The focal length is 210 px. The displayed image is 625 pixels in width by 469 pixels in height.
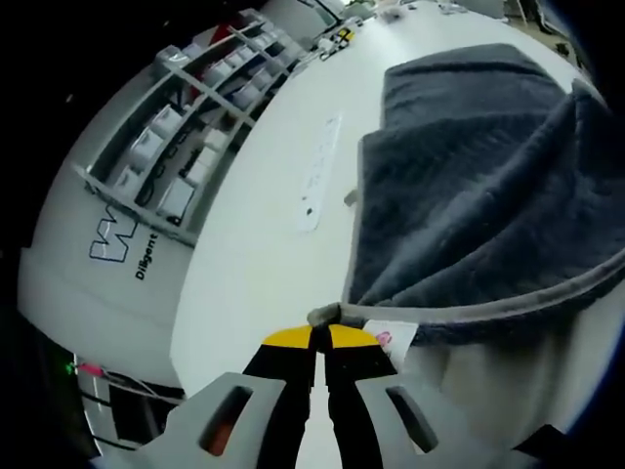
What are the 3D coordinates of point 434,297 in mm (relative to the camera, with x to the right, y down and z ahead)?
(74, 40, 112)

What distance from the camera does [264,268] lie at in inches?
12.91

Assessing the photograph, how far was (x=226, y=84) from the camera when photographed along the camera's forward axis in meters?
2.536

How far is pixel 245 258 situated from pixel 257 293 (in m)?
0.096

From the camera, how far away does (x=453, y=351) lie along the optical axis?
102 millimetres

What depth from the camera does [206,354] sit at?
35.3 cm

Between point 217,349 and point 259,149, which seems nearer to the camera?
point 217,349

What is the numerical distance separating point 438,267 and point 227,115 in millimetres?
3138

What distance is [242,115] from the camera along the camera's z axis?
2.050 meters

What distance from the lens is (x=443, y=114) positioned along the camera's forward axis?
0.193 m

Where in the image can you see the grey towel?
[489,186]

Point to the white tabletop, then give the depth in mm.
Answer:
[264, 253], 345 mm

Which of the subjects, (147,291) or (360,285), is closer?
(360,285)

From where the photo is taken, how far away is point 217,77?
1.907 meters

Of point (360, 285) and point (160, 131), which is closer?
point (360, 285)

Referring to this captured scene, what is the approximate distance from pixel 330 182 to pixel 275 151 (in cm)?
29.1

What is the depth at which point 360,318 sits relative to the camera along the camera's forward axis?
0.393 ft

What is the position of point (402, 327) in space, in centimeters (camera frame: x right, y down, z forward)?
(4.7, 5.0, 9.7)

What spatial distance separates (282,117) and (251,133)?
1.023 feet
